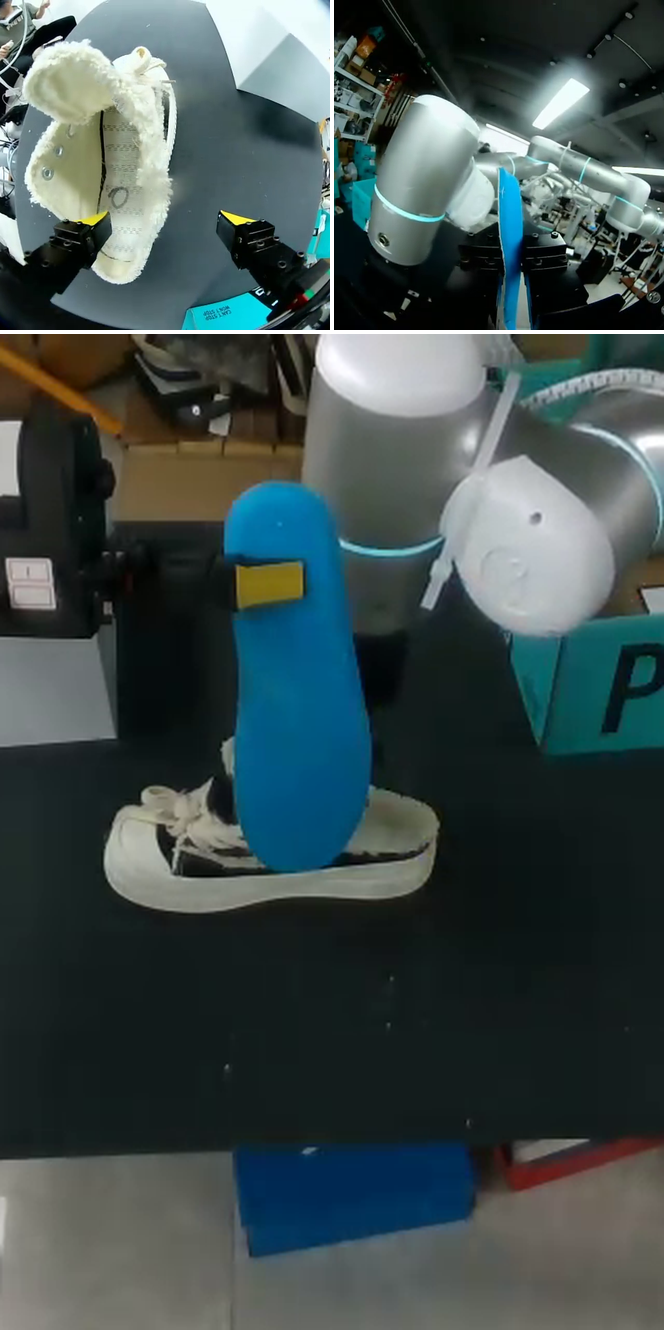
(1) Tell which is farther away: the surface at (x=615, y=123) or the surface at (x=455, y=160).
Solution: the surface at (x=615, y=123)
(2) How much farther from the camera is the surface at (x=603, y=252) than the surface at (x=397, y=143)?
Solution: 1.18 metres
(3) How far is the surface at (x=516, y=120) from me, looking through this camera?
Solution: 4.46 metres
(4) How far off is the surface at (x=477, y=82) from whoever took this picture?
Solution: 3.28 metres
